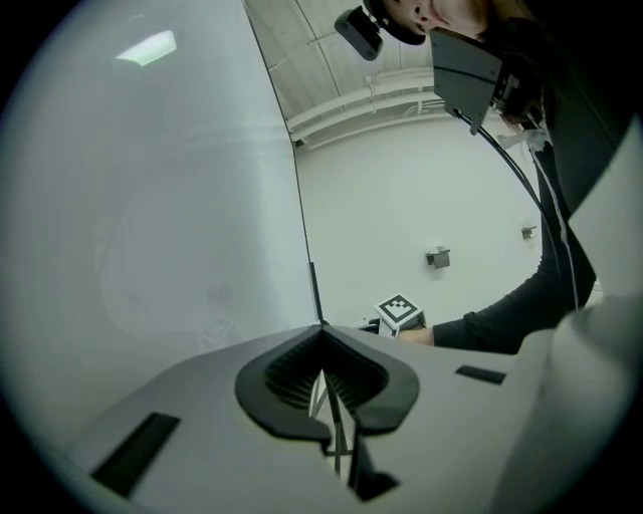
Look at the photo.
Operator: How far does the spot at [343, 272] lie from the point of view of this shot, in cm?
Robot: ~146.8 cm
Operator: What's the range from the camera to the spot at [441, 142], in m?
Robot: ~1.138 m
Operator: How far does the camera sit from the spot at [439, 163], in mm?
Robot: ~1158 mm
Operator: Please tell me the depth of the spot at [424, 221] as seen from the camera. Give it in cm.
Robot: ~121.6 cm
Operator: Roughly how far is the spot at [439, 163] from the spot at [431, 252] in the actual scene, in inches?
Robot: ~37.3 in
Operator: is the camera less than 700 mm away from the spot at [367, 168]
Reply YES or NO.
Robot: NO
